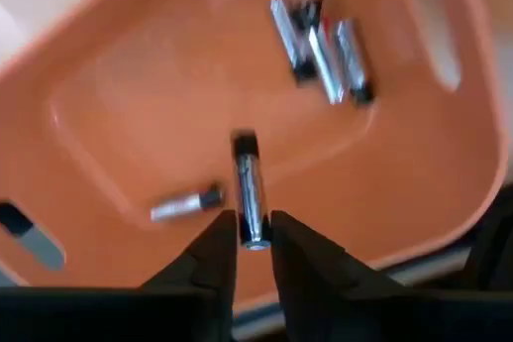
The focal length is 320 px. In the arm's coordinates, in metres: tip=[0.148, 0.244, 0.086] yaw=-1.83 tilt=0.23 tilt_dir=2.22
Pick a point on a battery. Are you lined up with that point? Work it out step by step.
Battery: at (247, 187)
Where the gripper would land: (255, 219)
Offset right in the picture ≈ -0.004 m
Offset up in the picture ≈ 0.009 m
Picture right, in the arm's axes = (cos(yaw), sin(yaw)) = (cos(-1.83), sin(-1.83)) = (-0.256, -0.967)
Picture up, in the arm's axes = (-sin(yaw), cos(yaw)) = (0.967, -0.256)
Move = offset right × picture right + offset up × picture up = -0.004 × (-0.256, -0.967) + 0.009 × (0.967, -0.256) = (0.010, 0.002) m
Goal = tip + move = (0.148, 0.244) + (0.010, 0.002) = (0.158, 0.246) m
Length of the move = √(0.010² + 0.002²) = 0.010 m
Lined up (within 0.02 m)? 0.010 < 0.02, so yes
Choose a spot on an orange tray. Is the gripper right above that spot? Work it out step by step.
Orange tray: at (144, 114)
Where the gripper would land: (255, 219)
Offset right in the picture ≈ -0.071 m
Offset up in the picture ≈ 0.001 m
Picture right, in the arm's axes = (cos(yaw), sin(yaw)) = (cos(-1.83), sin(-1.83)) = (-0.256, -0.967)
Picture up, in the arm's axes = (-sin(yaw), cos(yaw)) = (0.967, -0.256)
Move = offset right × picture right + offset up × picture up = -0.071 × (-0.256, -0.967) + 0.001 × (0.967, -0.256) = (0.019, 0.068) m
Goal = tip + move = (0.148, 0.244) + (0.019, 0.068) = (0.167, 0.312) m
Length of the move = √(0.019² + 0.068²) = 0.071 m
Lined up (within 0.02 m)? 0.071 ≥ 0.02, so no
